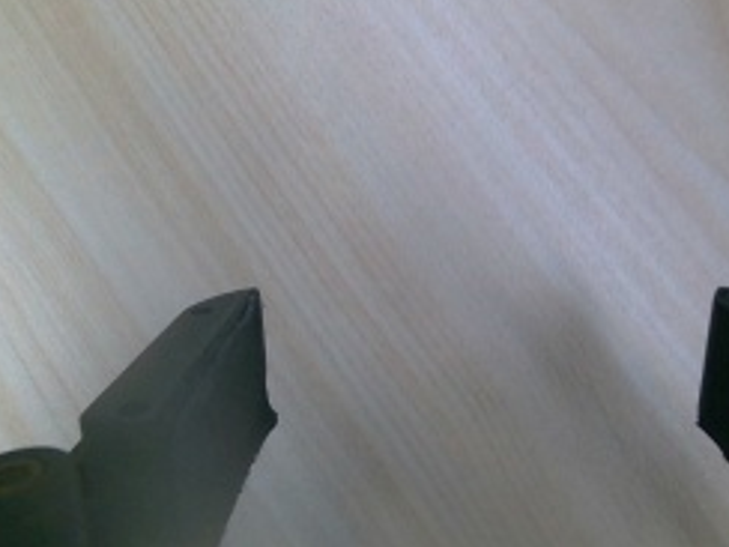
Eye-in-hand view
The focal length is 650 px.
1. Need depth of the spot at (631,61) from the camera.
Somewhere near 5.4 inches.
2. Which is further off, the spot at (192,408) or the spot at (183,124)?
The more distant is the spot at (183,124).
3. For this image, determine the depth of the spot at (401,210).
It's 5.6 inches away.
